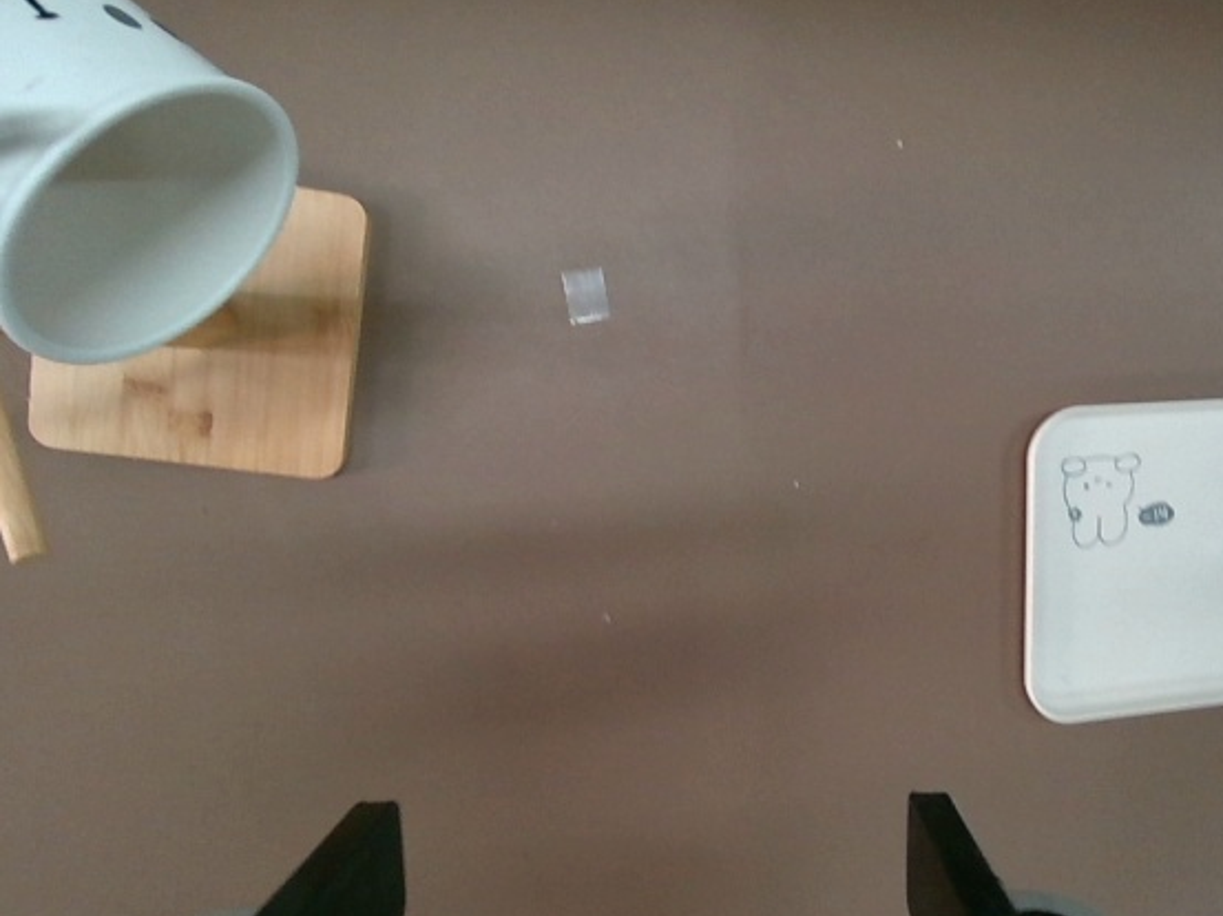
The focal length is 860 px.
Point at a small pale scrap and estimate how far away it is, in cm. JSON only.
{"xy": [587, 295], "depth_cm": 51.1}
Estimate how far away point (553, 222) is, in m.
0.502
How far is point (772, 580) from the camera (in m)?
0.553
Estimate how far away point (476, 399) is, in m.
0.507
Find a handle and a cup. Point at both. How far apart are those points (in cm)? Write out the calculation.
Handle: at (23, 532), depth ≈ 25.7 cm
Cup: at (149, 167), depth ≈ 24.4 cm
Gap in the image plane ≈ 11.5 cm
Depth gap = 25.7 - 24.4 = 1.3 cm
Straight-line distance = √(gap in the image plane² + depth gap²) = √(11.5² + 1.3²) = 11.6 cm
